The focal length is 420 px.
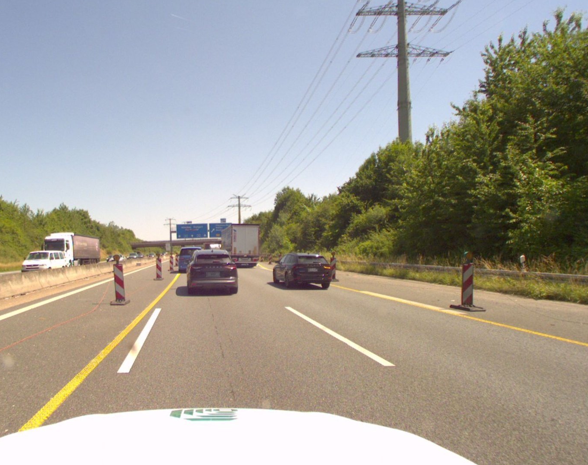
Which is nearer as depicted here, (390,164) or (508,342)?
(508,342)

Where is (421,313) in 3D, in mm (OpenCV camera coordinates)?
(2841, 1940, 10879)

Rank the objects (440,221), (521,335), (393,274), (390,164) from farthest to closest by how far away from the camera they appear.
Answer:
(390,164) → (440,221) → (393,274) → (521,335)

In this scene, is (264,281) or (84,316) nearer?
(84,316)

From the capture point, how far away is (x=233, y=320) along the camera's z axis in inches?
355

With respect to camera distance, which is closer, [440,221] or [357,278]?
[357,278]

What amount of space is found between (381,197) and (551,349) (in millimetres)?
41931

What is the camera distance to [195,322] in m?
8.71

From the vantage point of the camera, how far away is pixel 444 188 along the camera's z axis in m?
27.4

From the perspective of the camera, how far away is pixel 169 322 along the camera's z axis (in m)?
8.56

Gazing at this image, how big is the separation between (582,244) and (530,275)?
12.9 ft

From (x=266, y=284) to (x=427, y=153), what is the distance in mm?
17164

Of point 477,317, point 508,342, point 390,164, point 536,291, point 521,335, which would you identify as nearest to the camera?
point 508,342

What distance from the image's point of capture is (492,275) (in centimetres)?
1869

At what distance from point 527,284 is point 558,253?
4.12m

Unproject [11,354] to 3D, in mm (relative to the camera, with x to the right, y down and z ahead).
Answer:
(-4216, 1810, 5414)

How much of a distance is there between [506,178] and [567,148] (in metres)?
2.63

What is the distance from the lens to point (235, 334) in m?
7.52

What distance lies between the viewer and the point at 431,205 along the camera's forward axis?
107 ft

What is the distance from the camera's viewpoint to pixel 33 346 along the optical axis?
602 centimetres

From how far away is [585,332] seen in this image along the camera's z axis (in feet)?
29.6

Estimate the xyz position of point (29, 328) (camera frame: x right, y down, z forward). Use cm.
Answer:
(-537, 191, 745)

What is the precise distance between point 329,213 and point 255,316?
4593 centimetres
